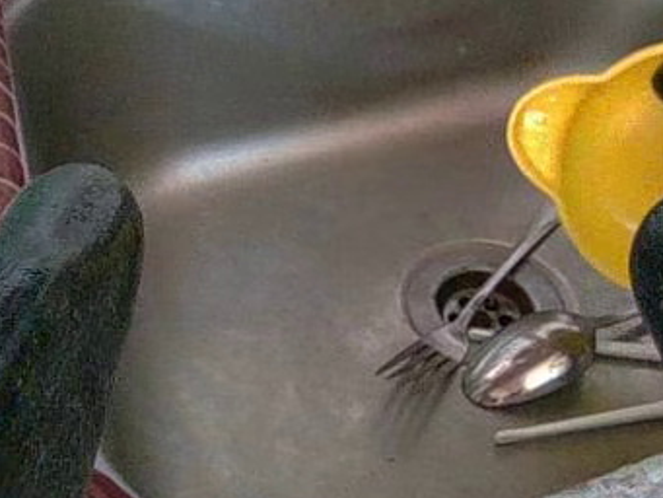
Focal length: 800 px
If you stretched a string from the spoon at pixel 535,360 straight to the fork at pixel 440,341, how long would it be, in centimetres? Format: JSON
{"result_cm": 4.5}

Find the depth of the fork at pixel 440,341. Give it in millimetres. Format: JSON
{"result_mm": 380}

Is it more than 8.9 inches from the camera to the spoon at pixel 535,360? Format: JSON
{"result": true}

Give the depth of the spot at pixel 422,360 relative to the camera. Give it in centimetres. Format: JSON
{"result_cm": 37.1}

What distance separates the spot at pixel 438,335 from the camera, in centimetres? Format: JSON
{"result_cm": 38.3}

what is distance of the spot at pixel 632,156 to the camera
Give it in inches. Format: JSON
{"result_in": 12.2}

